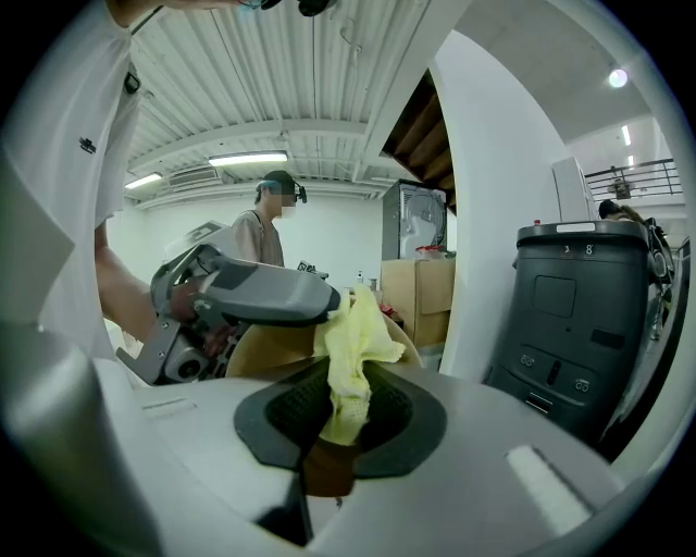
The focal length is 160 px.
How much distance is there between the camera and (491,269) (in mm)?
644

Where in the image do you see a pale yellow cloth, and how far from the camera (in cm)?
(355,353), 9.4 cm

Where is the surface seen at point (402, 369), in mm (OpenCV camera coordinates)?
(32, 53, 83)

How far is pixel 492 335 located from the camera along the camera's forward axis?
68.7 centimetres

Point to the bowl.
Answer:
(272, 348)

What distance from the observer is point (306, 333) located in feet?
0.35

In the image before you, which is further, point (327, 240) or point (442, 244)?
point (327, 240)

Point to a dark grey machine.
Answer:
(578, 317)

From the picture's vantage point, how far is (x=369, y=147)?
1811 millimetres

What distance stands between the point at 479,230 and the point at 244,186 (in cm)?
407.0

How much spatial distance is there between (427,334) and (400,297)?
0.840ft

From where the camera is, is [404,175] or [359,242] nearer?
[404,175]

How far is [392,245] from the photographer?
5.466 feet

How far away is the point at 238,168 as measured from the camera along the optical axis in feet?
8.64

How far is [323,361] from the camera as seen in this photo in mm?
95

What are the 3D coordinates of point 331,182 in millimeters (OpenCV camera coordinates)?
(-327, -1968, 3148)

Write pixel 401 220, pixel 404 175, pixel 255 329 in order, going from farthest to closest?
1. pixel 404 175
2. pixel 401 220
3. pixel 255 329

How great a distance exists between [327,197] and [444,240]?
2.75 m

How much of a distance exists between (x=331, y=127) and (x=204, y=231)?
7.645ft

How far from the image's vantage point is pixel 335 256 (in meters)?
3.52
